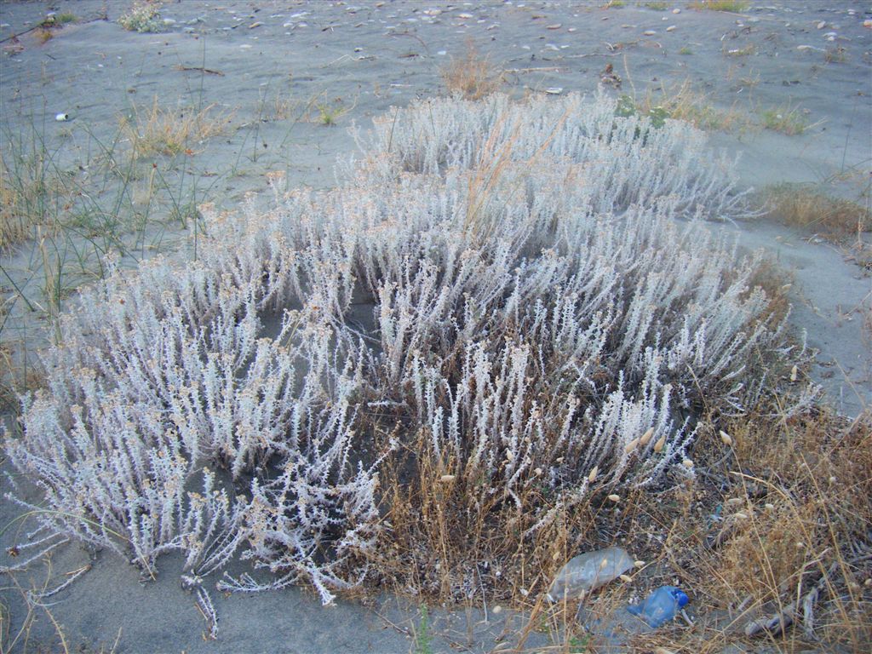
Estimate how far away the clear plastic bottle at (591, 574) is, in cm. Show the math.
Opposite edges: (547, 596), (629, 555)
True span ≈ 30.7 cm
Span in pixels = √((629 − 547)² + (596 − 555)²) = 92 px
Focal length ≈ 610 px
Distance from the camera = focal length × true span ÷ span in pixels = 610 × 30.7 ÷ 92 = 203.6 cm
